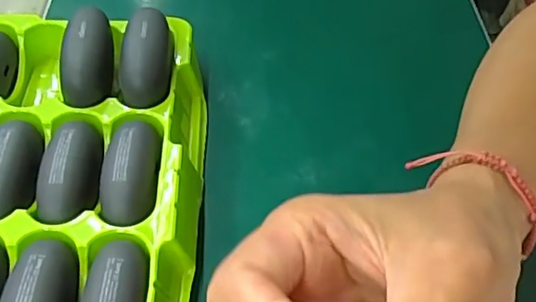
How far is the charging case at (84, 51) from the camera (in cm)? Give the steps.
Edges: (86, 7), (86, 108)
True size ≈ 5.5 cm
Size in the image = 108 - 7 = 101 px
Focal length ≈ 570 px
Depth = focal length · true size / size in the image = 570 · 5.5 / 101 = 31.0 cm
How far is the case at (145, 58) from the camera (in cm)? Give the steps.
Edges: (151, 7), (142, 108)
True size ≈ 5.4 cm
Size in the image = √((151 - 142)² + (108 - 7)²) = 101 px
Depth = focal length · true size / size in the image = 570 · 5.4 / 101 = 30.5 cm
